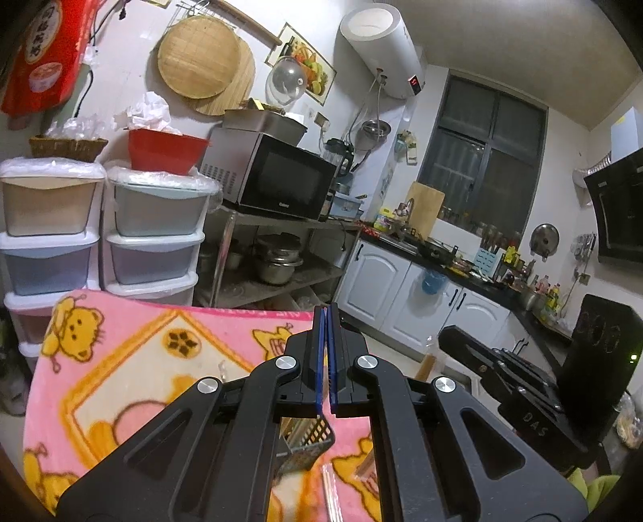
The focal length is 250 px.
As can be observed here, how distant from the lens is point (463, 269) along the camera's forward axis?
156.5cm

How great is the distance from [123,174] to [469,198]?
7.948ft

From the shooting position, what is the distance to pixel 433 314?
1.56 m

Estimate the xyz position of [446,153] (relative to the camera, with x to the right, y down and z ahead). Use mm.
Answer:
(1228, -1005, 2051)

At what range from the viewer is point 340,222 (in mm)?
1496

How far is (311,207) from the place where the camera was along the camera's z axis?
1018 mm

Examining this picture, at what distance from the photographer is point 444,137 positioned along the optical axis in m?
2.04

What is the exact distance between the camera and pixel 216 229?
1.16m

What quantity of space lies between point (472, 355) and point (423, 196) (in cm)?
211.6

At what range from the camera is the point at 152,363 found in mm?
357

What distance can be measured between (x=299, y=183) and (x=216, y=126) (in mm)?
465

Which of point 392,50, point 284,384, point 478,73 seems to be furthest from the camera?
point 478,73

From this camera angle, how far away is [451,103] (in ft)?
6.32

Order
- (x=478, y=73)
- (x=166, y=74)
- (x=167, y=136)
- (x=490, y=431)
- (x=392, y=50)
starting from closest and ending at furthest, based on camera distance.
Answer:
(x=490, y=431), (x=167, y=136), (x=166, y=74), (x=392, y=50), (x=478, y=73)

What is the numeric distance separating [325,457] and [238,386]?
0.39 meters

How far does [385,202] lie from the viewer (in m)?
2.20

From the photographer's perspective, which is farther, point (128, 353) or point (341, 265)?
point (341, 265)

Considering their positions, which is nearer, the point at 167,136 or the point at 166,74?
the point at 167,136

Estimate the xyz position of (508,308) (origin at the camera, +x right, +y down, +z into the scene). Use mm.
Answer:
(1257, 356, 1289)

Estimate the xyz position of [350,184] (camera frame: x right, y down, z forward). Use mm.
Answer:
(209, -499, 1685)

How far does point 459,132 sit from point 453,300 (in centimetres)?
164.5

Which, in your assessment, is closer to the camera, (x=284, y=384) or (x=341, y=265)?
(x=284, y=384)

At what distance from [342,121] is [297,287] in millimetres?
1236
